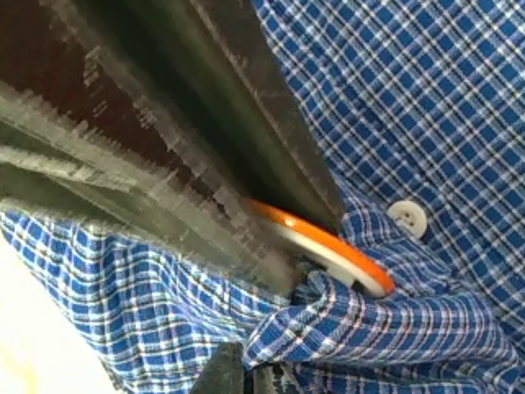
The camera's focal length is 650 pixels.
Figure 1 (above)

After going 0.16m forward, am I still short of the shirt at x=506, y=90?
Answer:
No.
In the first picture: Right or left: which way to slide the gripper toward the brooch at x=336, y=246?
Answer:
Right.
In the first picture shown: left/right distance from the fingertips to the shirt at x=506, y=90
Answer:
Right by 0.069m.
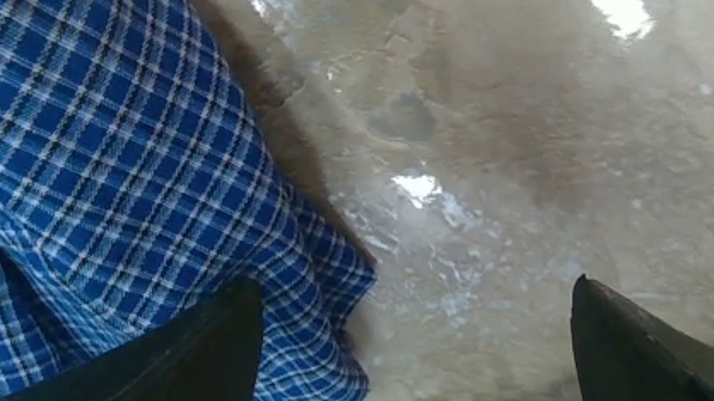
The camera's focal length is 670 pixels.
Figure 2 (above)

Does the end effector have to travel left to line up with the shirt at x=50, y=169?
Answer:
Yes.
